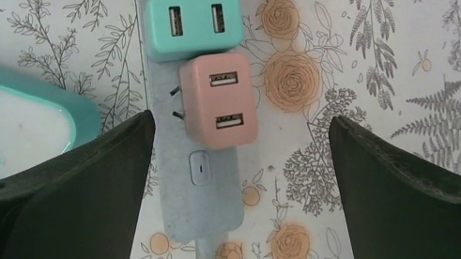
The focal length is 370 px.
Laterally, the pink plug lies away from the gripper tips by 1.0 cm to the left.
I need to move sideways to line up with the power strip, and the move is 2.8 cm to the left.
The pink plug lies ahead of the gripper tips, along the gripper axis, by 1.2 cm.
